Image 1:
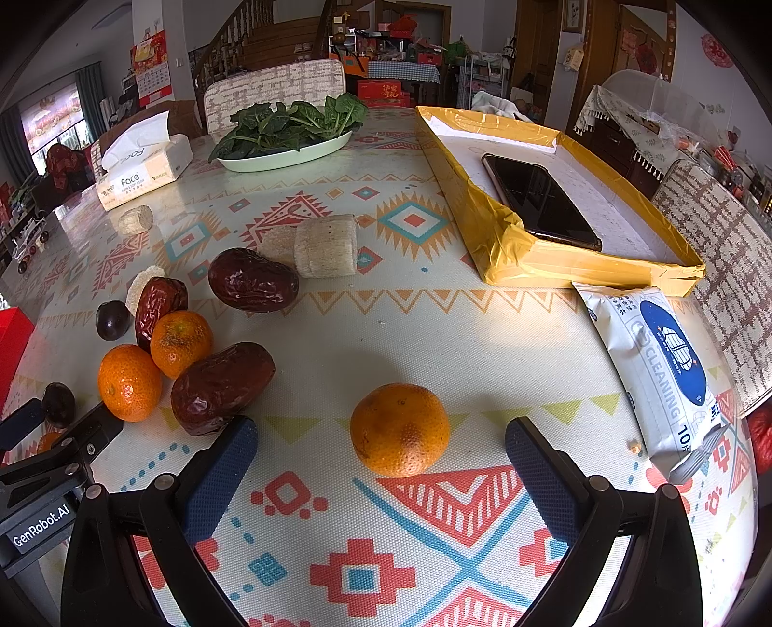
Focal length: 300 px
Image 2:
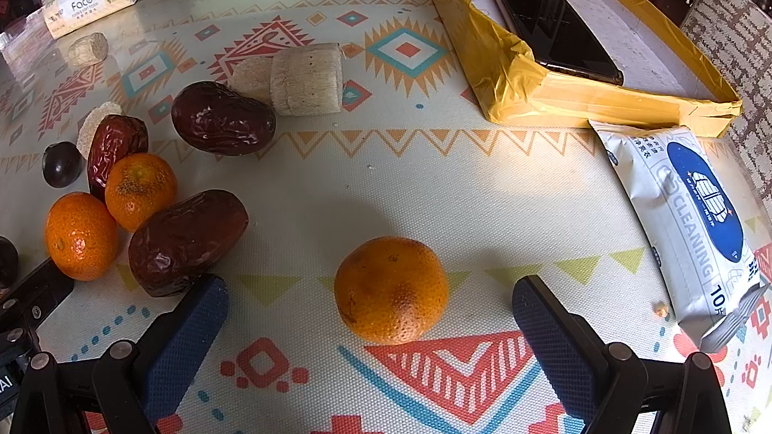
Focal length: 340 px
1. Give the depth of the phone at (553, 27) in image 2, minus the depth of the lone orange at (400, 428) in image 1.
12.3 cm
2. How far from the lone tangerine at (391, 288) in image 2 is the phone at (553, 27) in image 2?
roughly 22.9 cm
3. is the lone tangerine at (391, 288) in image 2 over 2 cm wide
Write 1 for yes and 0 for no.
1
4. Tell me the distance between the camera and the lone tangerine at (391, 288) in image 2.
roughly 8.6 cm
